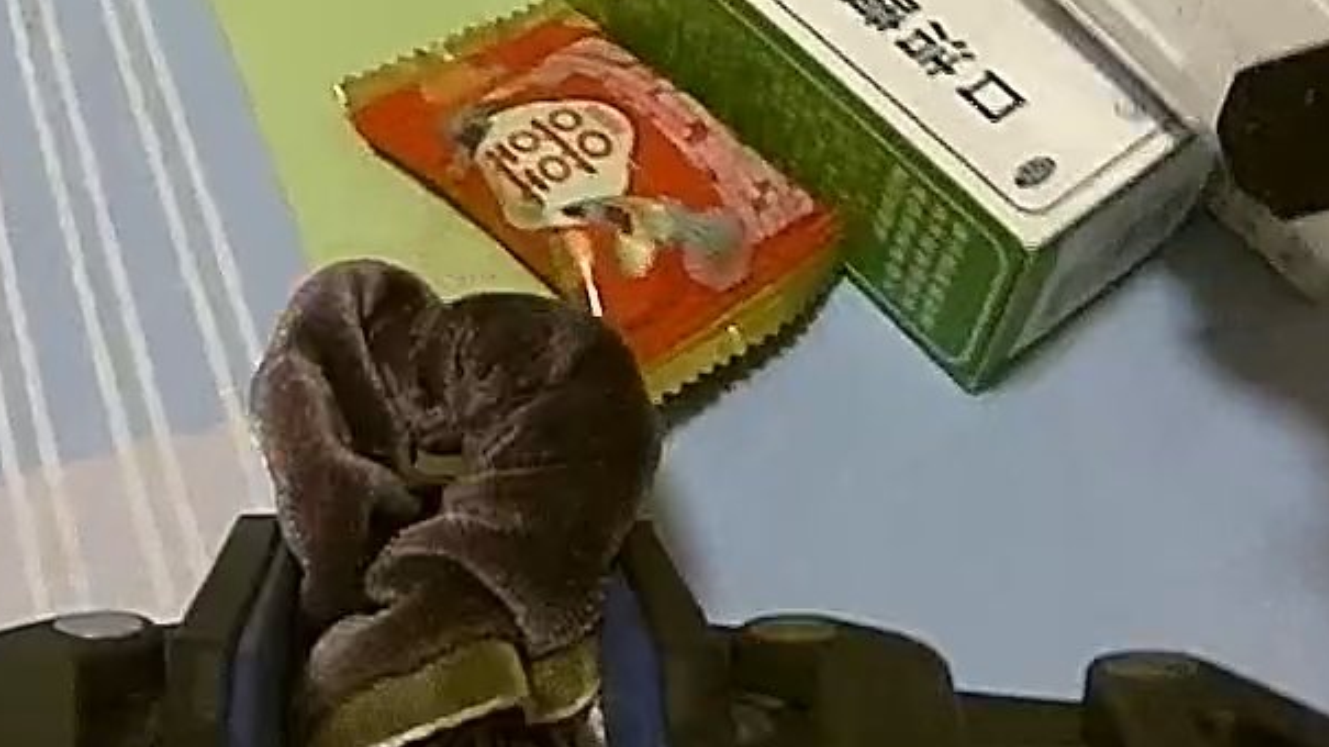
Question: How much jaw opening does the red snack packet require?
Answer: 3.2 cm

